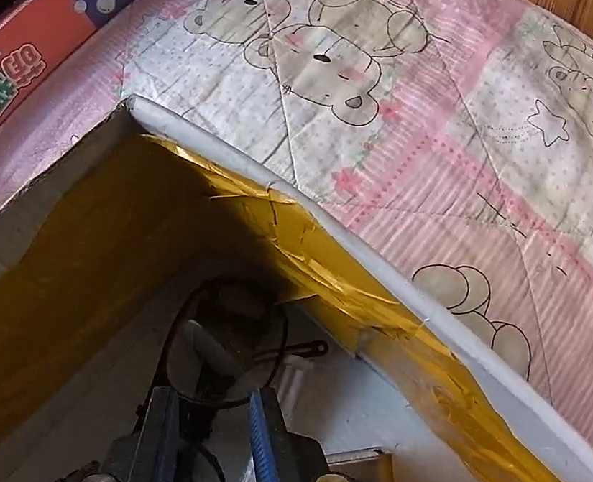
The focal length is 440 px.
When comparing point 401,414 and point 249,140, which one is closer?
point 401,414

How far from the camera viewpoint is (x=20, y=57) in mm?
289

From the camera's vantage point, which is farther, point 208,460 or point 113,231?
point 208,460

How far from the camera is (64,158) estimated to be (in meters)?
0.121

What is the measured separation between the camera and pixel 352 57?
28.2 centimetres

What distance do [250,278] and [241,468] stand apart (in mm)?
91

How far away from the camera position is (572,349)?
0.194 metres

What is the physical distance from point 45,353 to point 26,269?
0.054 metres

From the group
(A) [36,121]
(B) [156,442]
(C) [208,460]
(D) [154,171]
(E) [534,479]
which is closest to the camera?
(B) [156,442]

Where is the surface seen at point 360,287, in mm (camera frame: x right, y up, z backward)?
(16, -12, -112)

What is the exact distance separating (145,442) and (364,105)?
0.761 feet

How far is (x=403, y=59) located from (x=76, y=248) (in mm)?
239

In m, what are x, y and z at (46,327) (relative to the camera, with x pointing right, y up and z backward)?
(-0.101, -0.035, -0.157)

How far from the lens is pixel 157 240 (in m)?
0.180

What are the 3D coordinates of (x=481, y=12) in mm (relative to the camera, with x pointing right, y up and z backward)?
(149, 176, -289)

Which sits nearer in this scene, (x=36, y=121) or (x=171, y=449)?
(x=171, y=449)

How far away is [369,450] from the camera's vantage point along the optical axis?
6.90 inches

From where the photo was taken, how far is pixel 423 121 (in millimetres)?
256

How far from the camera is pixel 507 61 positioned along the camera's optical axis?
26.9 centimetres

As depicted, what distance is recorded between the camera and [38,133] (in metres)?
0.291

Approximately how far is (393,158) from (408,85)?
0.194 ft

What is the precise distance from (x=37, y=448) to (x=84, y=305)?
105mm

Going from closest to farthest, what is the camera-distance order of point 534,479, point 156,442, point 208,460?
point 156,442, point 534,479, point 208,460
